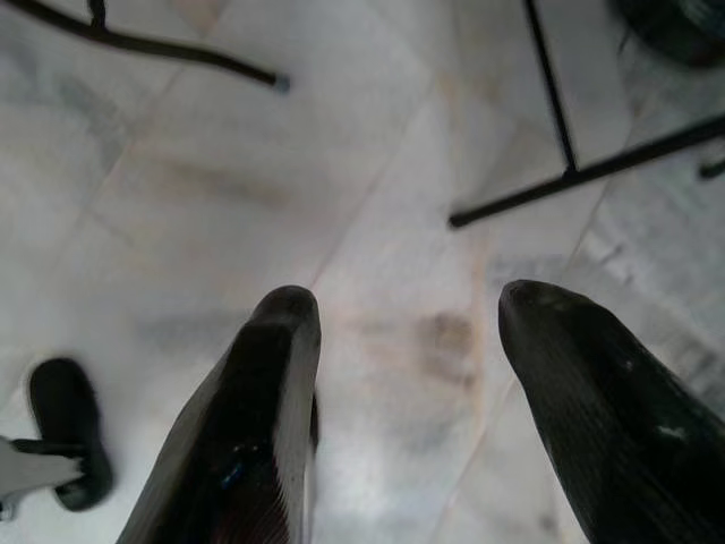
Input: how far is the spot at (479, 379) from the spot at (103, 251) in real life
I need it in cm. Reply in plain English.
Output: distance from the spot at (103, 251) to the spot at (479, 379) is roughly 56.1 centimeters
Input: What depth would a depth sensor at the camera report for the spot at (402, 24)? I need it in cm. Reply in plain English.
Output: Measured from the camera, the spot at (402, 24) is 70.2 centimeters away.
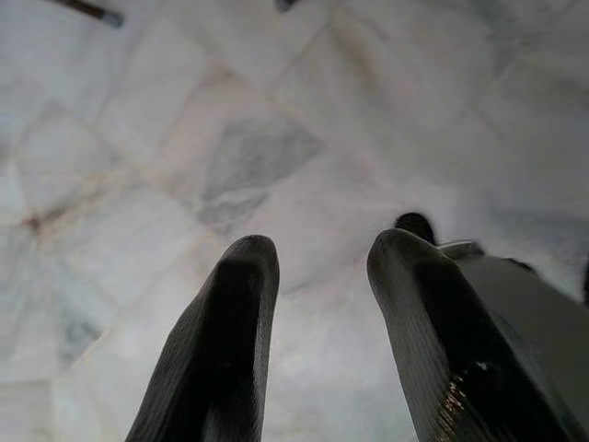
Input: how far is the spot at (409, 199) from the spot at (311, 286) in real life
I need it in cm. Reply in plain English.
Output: distance from the spot at (311, 286) to the spot at (409, 199) is roughly 22.3 centimeters
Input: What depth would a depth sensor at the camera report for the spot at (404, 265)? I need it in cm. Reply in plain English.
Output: Measured from the camera, the spot at (404, 265) is 7.6 centimeters away.
